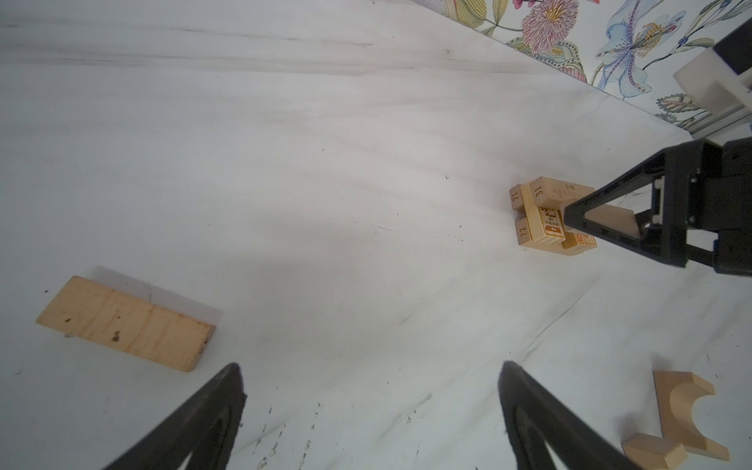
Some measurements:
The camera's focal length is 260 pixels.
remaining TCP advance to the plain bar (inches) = 1.8
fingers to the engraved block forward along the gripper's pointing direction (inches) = 7.3
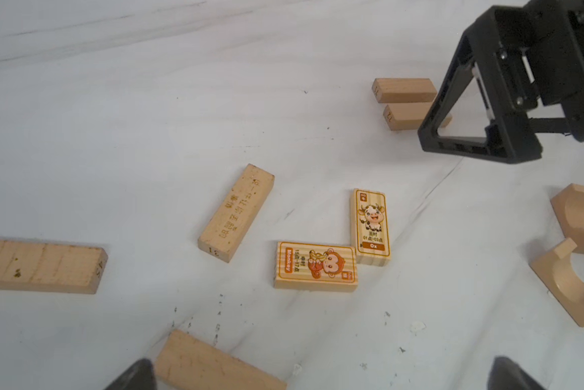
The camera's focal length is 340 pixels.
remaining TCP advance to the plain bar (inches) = 2.7
